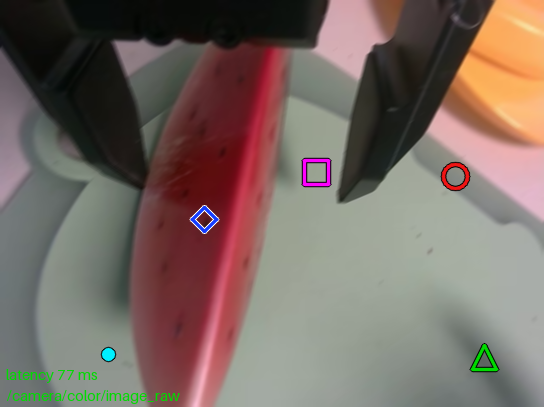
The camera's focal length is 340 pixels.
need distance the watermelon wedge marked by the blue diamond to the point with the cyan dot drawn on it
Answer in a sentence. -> A string stretched from the watermelon wedge marked by the blue diamond to the point with the cyan dot drawn on it would measure 0.069 metres.
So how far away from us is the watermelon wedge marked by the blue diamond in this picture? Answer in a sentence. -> The distance between the lens and the watermelon wedge marked by the blue diamond is 0.084 metres.
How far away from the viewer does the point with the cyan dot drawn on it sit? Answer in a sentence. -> The point with the cyan dot drawn on it lies at roughly 0.115 metres from the camera.
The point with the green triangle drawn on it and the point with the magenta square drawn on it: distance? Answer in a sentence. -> As the crow flies, the point with the green triangle drawn on it to the point with the magenta square drawn on it is 0.131 metres.
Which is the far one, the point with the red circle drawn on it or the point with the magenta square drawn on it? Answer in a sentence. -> Comparing the point with the red circle drawn on it with the point with the magenta square drawn on it, the object at greater depth is the point with the red circle drawn on it.
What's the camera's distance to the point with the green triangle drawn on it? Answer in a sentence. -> In this image, the depth of the point with the green triangle drawn on it is roughly 0.173 metres.
